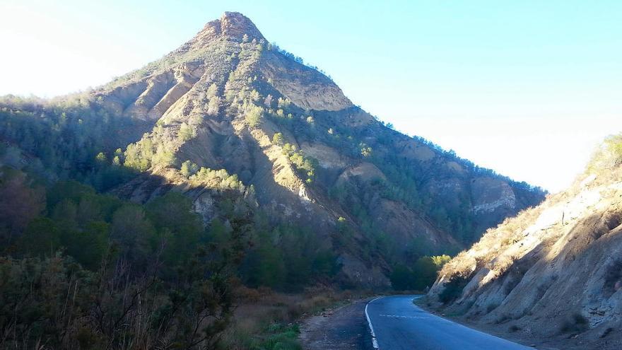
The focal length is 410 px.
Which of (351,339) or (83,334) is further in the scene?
(351,339)

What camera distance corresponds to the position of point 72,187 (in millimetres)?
48781

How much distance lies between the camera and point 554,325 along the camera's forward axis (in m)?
13.5

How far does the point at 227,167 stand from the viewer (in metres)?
77.5

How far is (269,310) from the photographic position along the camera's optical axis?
78.0 ft

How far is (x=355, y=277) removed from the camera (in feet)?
218

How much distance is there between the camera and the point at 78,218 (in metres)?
40.8

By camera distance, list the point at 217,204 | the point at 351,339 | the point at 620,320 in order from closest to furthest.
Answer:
1. the point at 620,320
2. the point at 351,339
3. the point at 217,204

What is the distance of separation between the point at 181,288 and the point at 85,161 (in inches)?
3116

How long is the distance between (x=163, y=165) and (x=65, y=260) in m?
65.0

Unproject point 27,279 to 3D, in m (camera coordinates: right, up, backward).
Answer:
(-3.47, -1.28, -5.05)

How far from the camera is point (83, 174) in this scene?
72.3 meters

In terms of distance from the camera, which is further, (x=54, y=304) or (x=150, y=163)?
(x=150, y=163)

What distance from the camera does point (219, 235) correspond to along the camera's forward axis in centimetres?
4462

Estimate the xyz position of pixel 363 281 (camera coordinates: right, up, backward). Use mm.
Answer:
(8589, -17408, -67188)

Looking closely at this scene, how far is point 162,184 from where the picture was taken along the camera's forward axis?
63.2 meters

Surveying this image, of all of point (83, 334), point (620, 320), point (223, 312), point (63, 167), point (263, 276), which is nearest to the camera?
point (83, 334)

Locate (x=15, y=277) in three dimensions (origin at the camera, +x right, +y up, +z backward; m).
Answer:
(-3.48, -1.21, -4.84)

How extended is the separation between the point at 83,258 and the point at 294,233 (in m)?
36.5

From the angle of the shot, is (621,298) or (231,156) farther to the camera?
(231,156)

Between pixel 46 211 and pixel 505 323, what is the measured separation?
40780 millimetres

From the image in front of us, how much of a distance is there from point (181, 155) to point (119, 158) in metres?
13.3

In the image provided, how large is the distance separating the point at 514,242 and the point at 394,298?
23314mm
